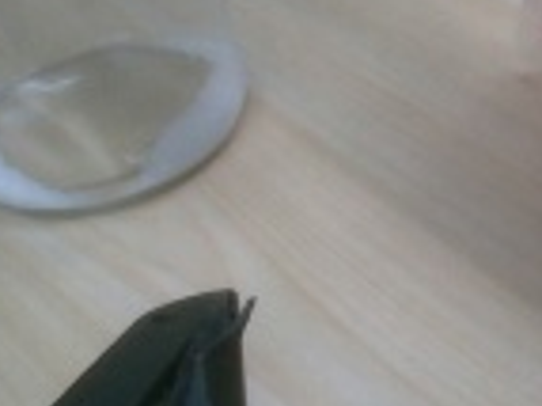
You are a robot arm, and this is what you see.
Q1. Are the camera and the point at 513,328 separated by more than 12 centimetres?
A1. Yep.

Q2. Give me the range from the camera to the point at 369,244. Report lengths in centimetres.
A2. It's roughly 18.9 centimetres from the lens.

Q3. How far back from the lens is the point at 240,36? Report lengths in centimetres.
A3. The point at 240,36 sits about 25.7 centimetres away.

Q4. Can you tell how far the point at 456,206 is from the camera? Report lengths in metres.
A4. Somewhere near 0.192 metres.

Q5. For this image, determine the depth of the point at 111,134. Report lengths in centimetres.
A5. Estimated at 21.4 centimetres.

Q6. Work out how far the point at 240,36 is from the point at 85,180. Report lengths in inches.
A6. About 2.8 inches.

